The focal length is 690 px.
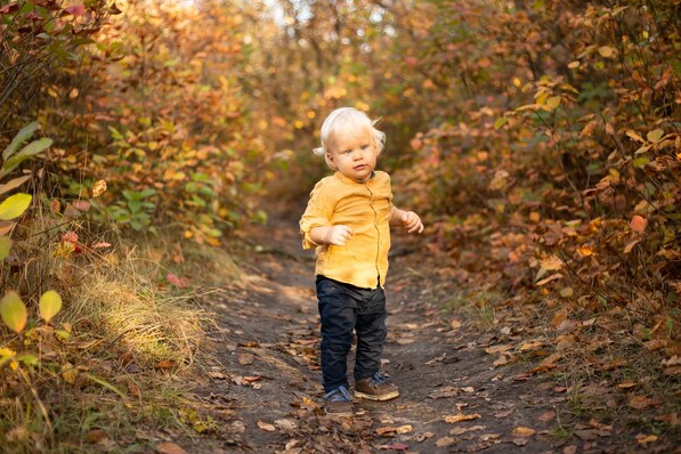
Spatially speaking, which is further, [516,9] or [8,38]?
[516,9]

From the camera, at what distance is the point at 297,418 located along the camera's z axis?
3563 millimetres

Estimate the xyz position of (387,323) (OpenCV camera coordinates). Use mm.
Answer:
(399, 822, 5840)

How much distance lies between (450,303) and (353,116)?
2507mm

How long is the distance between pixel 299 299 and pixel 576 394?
3.57 m

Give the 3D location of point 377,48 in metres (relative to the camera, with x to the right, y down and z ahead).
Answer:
(0.72, -3.54, 13.55)

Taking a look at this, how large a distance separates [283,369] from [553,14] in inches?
155

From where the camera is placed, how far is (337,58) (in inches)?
602

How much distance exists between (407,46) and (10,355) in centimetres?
765

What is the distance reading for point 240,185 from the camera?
28.6 feet

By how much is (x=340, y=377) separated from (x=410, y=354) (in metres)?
1.11

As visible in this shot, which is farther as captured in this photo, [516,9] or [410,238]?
[410,238]

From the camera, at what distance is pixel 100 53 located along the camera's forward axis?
568cm

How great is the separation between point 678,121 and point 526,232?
178 centimetres

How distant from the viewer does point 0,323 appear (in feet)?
10.6

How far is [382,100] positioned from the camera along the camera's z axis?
11.7 metres

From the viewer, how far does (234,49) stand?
8282mm

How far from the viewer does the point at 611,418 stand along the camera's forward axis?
10.3 ft

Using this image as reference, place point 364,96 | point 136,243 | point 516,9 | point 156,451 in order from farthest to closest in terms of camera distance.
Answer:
point 364,96 > point 516,9 > point 136,243 > point 156,451

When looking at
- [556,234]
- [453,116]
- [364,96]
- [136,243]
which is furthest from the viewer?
[364,96]

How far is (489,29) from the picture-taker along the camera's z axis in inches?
265

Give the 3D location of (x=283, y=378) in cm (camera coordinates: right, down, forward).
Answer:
(-34, 91, 414)

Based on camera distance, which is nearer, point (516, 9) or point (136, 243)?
point (136, 243)
